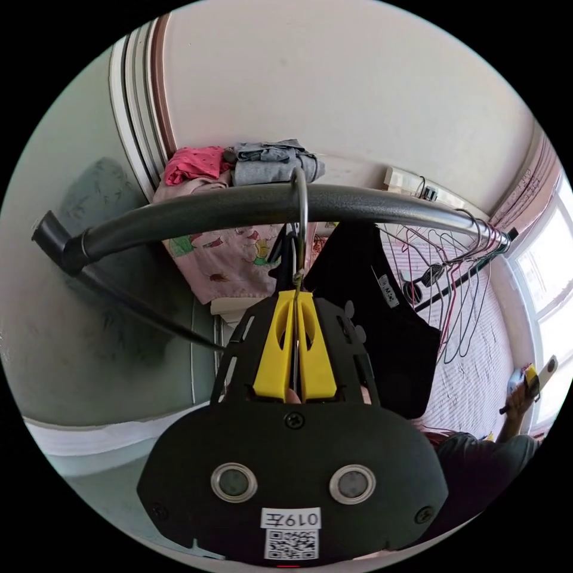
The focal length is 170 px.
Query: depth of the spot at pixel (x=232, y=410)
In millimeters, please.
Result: The distance between the lens and the spot at pixel (x=232, y=410) is 48 millimeters.
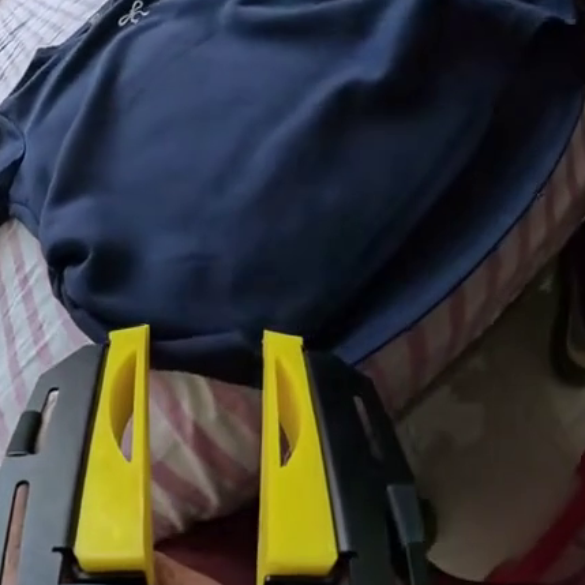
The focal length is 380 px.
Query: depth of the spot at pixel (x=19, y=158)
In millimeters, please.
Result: The distance between the lens and the spot at pixel (x=19, y=158) is 323 millimeters.
